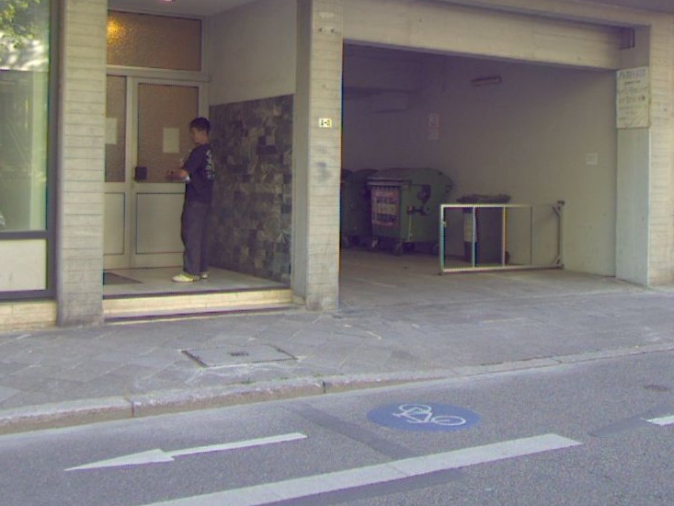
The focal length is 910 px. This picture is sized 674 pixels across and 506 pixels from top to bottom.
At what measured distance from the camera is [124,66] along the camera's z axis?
10.7 m

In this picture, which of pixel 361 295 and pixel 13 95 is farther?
pixel 361 295

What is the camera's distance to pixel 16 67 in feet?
28.6

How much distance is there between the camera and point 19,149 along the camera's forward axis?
28.3 ft

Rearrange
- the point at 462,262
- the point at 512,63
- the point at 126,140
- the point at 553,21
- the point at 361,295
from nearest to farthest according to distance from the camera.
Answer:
the point at 361,295 → the point at 126,140 → the point at 553,21 → the point at 462,262 → the point at 512,63

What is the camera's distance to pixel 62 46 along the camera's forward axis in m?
7.94

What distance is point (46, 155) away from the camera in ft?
26.5

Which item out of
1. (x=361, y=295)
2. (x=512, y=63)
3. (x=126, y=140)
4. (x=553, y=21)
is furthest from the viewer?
(x=512, y=63)

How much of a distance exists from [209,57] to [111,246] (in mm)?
2555

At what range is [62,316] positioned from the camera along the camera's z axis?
814 centimetres

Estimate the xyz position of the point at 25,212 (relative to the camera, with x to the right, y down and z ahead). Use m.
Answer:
(-2.99, -0.37, 8.59)

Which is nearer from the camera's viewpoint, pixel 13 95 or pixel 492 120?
pixel 13 95

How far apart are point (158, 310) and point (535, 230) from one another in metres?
7.34

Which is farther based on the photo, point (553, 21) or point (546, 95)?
point (546, 95)

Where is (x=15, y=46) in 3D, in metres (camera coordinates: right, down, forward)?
(-3.21, -1.97, 8.77)

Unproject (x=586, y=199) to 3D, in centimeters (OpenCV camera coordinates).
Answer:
(361, -77, 1329)

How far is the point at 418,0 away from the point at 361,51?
5.17 m

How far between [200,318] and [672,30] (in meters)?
7.79

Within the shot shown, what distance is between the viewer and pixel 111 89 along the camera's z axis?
1067cm

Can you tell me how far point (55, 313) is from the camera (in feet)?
26.7

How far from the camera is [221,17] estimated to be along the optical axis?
10962 millimetres

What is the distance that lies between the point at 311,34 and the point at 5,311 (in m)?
4.00

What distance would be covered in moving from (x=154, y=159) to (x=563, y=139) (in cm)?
618
